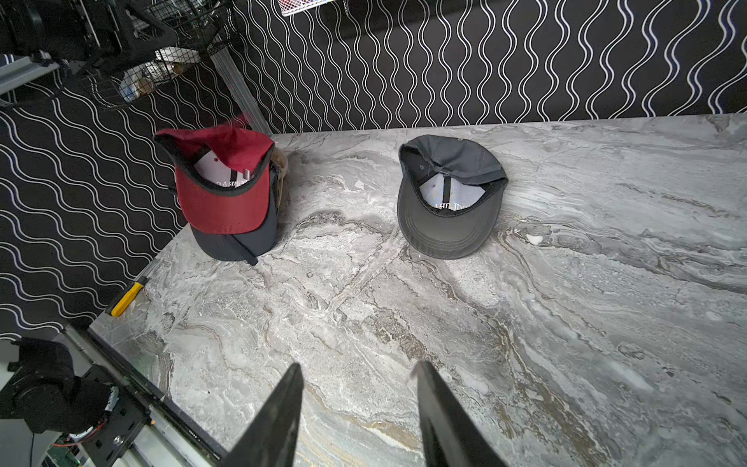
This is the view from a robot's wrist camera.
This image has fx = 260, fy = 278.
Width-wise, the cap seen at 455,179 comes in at 16.9 centimeters.
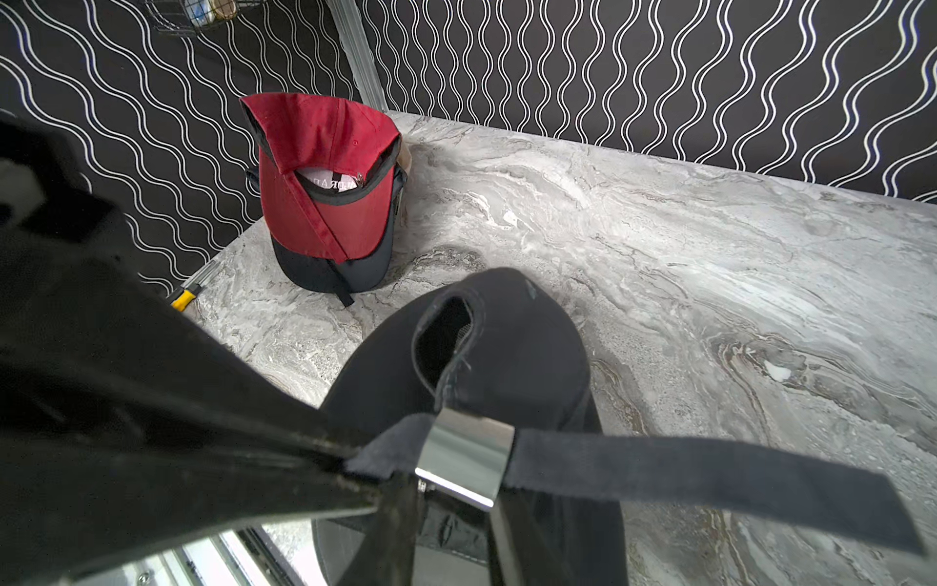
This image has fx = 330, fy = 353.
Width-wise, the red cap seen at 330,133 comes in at 16.6 centimeters.
